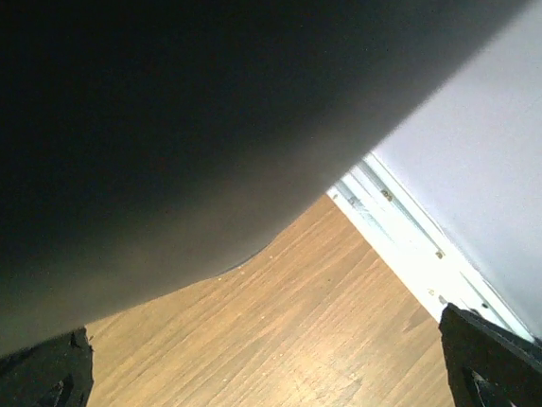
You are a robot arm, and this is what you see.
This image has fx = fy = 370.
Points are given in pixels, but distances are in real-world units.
Question: Measure the point at (382, 333) to the point at (218, 299), straight line. A rough figure will do. Spell it out.
Answer: Thirteen centimetres

Question: Looking at this photo, what's the depth of the point at (500, 127)? A rough figure will do. Spell it out.
Answer: Twenty-one centimetres

Question: Say whether the point at (146, 357) sits closer to the lens than the point at (500, 54) does. True or false?
Answer: False

Question: Find the distance between the point at (382, 333) and the camera. A rough figure will do. Spell it out.
Answer: Twenty-nine centimetres

Question: Estimate how far from the lens the point at (218, 299) is. A rough figure will do. Spell it out.
Answer: Twenty-eight centimetres

Question: Estimate the camera's range to the point at (500, 96). A rough figure will do. Spell it out.
Answer: Twenty centimetres

Question: Quick one: depth of the point at (494, 234)? A rough figure will do. Spell it out.
Answer: Twenty-nine centimetres

